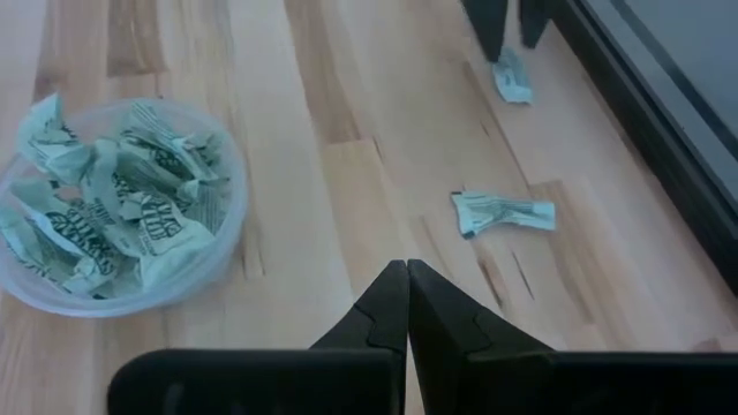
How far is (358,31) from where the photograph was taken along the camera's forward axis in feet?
0.969

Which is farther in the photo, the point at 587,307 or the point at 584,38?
the point at 584,38

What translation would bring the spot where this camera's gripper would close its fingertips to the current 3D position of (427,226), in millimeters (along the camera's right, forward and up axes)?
(24, 118, 8)

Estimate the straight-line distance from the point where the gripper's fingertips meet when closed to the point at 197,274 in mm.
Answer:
93

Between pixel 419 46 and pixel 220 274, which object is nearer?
pixel 220 274

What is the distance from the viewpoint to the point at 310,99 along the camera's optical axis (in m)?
0.262

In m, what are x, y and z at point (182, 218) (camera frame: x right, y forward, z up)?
(-0.078, 0.154, -0.004)

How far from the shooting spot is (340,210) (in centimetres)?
22.7

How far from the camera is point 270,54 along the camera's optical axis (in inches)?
10.91

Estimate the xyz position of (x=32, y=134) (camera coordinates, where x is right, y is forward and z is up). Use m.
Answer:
(-0.143, 0.157, 0.032)

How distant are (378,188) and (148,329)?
0.148m

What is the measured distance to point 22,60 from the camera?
256mm

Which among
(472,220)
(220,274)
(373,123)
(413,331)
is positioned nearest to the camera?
(413,331)

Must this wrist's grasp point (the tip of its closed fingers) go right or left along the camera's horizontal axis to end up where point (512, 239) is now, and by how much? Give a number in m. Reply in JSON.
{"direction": "right", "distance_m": 0.076}

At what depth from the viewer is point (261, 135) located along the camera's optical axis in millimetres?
246

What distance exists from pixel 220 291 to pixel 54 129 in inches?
4.12

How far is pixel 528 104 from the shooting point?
0.277m

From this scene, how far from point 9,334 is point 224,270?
10.4cm

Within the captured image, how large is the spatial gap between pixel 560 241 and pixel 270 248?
17.6 cm

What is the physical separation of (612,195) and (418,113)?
0.142 m

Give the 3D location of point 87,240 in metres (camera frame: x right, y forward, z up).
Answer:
(-0.112, 0.146, -0.012)

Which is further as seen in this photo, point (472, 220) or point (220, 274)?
point (472, 220)

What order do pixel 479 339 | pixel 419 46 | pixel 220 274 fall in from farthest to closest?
1. pixel 419 46
2. pixel 220 274
3. pixel 479 339

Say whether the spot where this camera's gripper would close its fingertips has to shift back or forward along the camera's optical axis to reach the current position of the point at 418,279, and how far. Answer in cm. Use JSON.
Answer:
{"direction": "back", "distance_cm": 2.0}

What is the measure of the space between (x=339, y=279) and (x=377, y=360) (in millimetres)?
177

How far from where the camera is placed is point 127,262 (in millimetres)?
156

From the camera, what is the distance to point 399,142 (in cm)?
25.2
